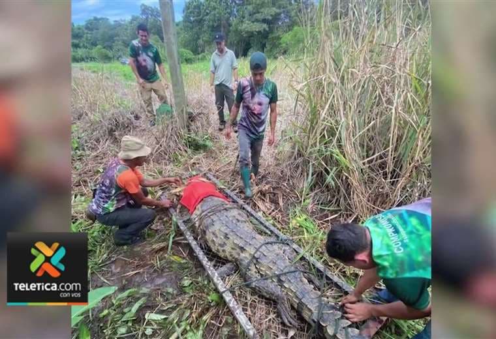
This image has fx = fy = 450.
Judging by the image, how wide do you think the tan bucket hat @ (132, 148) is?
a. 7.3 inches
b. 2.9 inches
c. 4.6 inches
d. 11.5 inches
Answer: d
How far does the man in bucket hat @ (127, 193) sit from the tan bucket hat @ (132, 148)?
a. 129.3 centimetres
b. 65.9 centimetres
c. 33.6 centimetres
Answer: b
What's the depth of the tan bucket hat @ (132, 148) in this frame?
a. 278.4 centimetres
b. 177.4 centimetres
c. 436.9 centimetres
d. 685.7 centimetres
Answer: c
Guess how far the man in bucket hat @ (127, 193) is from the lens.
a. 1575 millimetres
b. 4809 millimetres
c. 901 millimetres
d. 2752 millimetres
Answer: b
